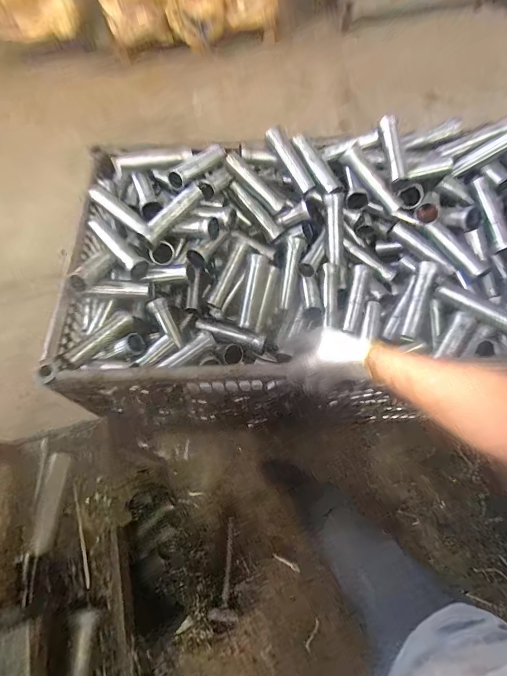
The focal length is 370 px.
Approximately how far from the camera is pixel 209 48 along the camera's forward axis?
196.9 centimetres

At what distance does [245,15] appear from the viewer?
1.919 m

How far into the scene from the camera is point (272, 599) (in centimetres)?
109.8

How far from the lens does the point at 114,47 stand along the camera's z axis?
2013mm

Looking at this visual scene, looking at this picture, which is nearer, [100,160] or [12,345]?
[100,160]

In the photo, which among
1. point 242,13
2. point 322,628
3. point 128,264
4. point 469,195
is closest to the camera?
point 128,264

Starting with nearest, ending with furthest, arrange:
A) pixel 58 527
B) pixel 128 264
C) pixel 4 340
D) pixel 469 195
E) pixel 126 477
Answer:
pixel 58 527
pixel 126 477
pixel 128 264
pixel 469 195
pixel 4 340

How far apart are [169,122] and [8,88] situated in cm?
92.0

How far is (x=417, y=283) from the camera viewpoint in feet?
2.972

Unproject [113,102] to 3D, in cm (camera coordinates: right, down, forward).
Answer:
(-82.1, -138.4, 218.2)

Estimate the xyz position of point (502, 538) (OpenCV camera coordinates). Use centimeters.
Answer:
(74.0, 59.9, 110.5)

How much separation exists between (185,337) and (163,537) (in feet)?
1.939

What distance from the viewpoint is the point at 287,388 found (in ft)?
2.596

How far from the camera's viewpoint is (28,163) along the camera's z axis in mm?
1882

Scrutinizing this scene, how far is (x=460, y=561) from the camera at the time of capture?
1.107 m

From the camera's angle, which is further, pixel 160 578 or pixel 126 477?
pixel 160 578

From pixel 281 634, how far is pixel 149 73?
2650mm

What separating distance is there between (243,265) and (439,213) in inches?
20.64

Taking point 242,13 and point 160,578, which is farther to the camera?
point 242,13

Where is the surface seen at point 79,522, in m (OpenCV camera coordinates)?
(-0.329, 0.347, 0.700)

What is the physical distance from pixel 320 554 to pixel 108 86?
255.8cm

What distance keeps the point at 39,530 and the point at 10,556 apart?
54 millimetres

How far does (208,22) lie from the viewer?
189.6cm
